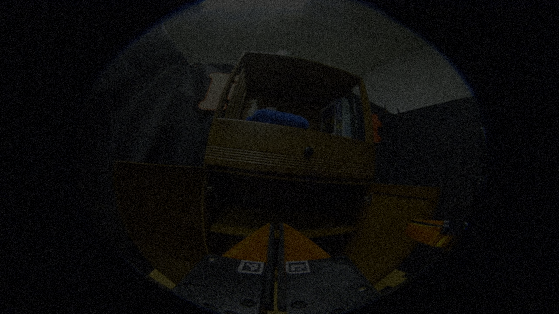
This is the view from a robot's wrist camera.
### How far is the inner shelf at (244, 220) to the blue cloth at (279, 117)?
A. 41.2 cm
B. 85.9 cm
A

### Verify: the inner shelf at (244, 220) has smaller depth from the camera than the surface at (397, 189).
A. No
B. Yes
A

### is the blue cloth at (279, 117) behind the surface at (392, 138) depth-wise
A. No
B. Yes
A

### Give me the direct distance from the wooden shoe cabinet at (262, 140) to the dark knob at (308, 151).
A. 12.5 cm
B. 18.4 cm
A

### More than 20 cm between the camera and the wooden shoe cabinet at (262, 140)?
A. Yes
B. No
A

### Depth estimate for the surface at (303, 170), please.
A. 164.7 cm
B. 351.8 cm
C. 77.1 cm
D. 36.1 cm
D

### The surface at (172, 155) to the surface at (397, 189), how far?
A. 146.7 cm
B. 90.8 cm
B

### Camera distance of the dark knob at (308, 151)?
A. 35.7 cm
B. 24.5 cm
A

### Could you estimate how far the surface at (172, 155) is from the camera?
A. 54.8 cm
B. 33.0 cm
A

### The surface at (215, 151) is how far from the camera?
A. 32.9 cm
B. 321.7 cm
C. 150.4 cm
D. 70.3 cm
A

